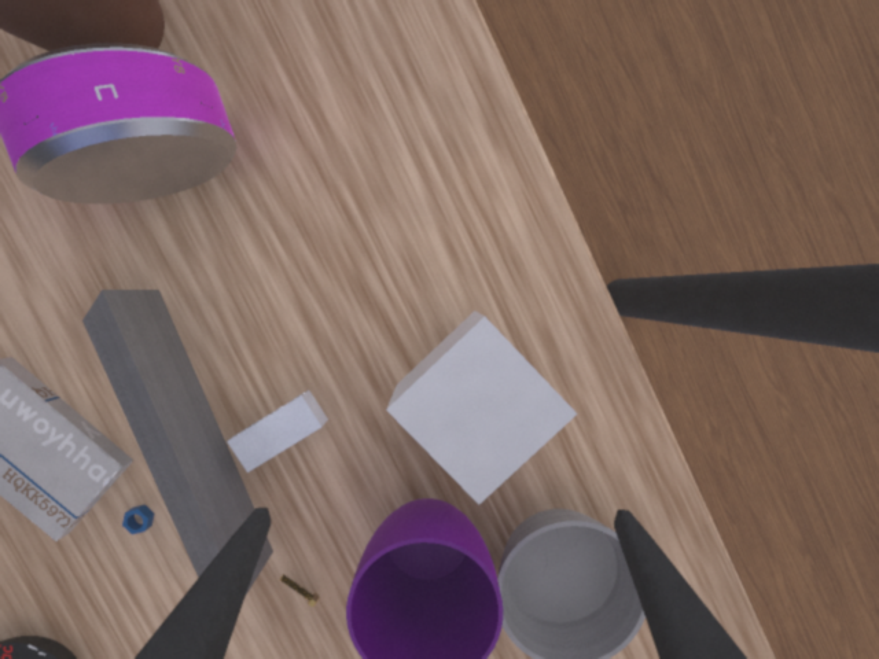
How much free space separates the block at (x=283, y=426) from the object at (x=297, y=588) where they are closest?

6.3 centimeters

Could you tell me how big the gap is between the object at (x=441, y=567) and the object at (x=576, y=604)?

0.5 centimeters

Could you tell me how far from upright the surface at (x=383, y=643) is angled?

2°

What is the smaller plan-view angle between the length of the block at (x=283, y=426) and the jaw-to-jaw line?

32°

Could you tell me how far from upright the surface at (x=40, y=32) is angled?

4°

